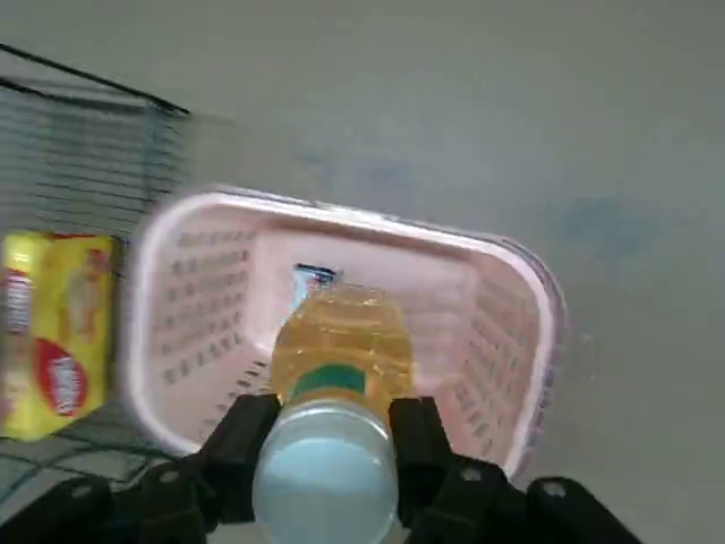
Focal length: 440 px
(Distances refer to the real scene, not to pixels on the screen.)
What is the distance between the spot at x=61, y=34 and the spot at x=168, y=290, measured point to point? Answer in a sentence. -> As the crow flies, the spot at x=61, y=34 to the spot at x=168, y=290 is 34.4 cm.
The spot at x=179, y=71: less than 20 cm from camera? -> no
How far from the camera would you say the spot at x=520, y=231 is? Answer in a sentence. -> The distance from the camera to the spot at x=520, y=231 is 44.1 cm.
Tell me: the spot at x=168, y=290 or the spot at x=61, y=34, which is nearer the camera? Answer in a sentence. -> Of the two, the spot at x=168, y=290 and the spot at x=61, y=34, the one nearest the camera is the spot at x=168, y=290.
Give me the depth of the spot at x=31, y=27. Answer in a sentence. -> From the viewpoint of this photo, the spot at x=31, y=27 is 46.3 cm away.
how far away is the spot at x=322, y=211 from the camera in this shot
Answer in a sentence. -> The distance between the camera and the spot at x=322, y=211 comes out to 29.2 cm.
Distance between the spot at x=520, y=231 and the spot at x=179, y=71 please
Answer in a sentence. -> Between the spot at x=520, y=231 and the spot at x=179, y=71, the distance is 38.9 cm.
